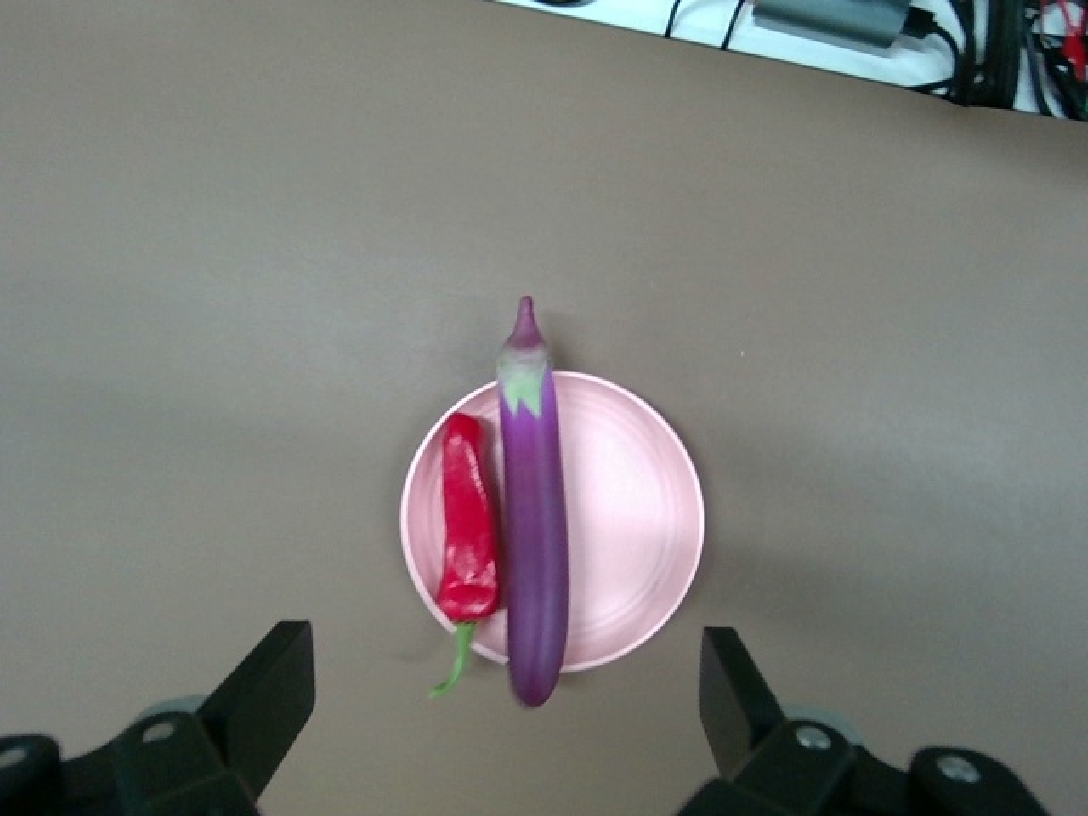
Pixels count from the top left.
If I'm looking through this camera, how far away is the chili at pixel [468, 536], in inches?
about 16.7 in
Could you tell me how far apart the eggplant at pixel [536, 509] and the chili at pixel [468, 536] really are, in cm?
about 6.0 cm
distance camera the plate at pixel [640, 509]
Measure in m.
about 0.449 m
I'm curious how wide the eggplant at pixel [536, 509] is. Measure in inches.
about 1.4 in
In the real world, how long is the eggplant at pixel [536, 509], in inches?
about 10.1 in
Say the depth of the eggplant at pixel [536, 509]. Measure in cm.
about 39.1 cm
